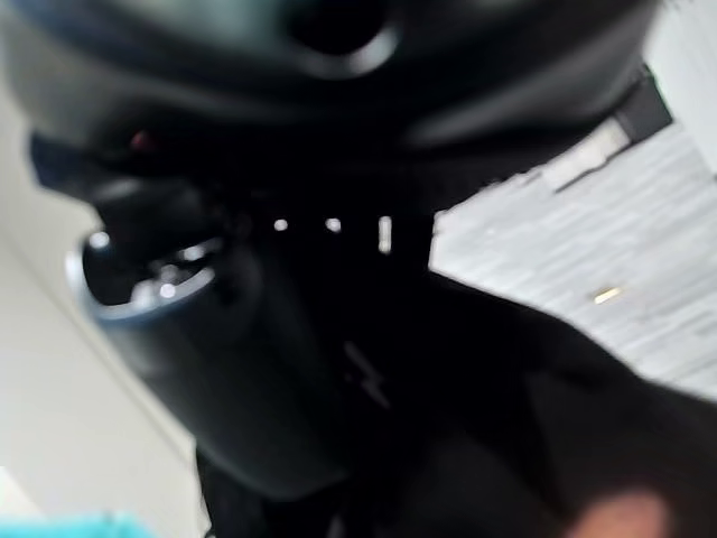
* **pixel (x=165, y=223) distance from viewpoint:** 6.3 cm
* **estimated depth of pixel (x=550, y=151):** 6.8 cm
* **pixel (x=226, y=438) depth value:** 7.5 cm
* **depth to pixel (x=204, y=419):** 7.4 cm
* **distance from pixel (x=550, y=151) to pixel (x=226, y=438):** 9.1 cm
